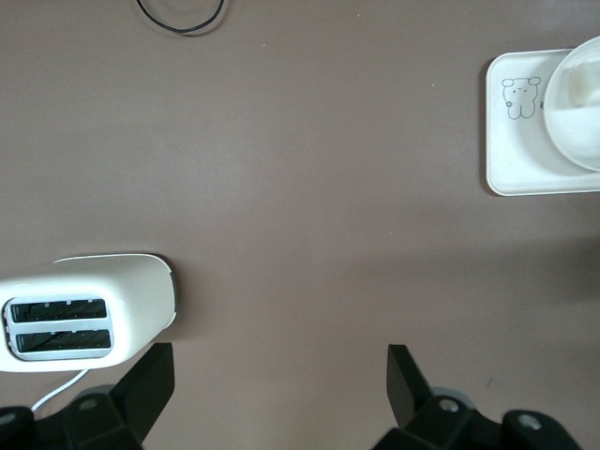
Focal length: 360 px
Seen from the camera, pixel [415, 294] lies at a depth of 0.613 metres.
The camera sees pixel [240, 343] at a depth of 0.632 metres.
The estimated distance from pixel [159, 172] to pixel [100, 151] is 0.105 metres.
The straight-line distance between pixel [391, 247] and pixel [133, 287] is 0.398 metres.
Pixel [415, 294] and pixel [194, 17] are 0.579 metres apart.
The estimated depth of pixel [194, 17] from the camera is 0.576 metres.
